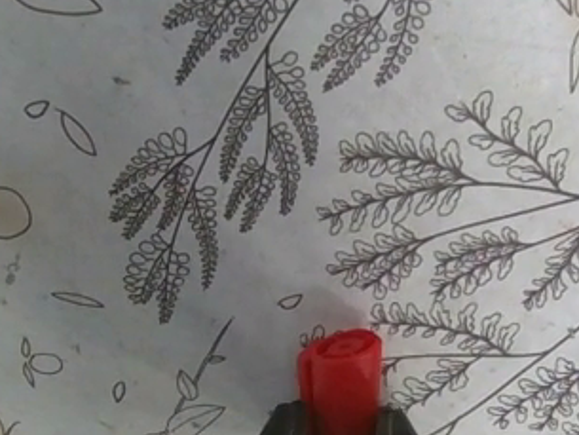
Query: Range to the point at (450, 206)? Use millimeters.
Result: 132
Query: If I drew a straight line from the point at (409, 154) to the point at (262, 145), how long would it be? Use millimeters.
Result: 23
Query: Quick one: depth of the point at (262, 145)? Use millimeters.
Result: 129
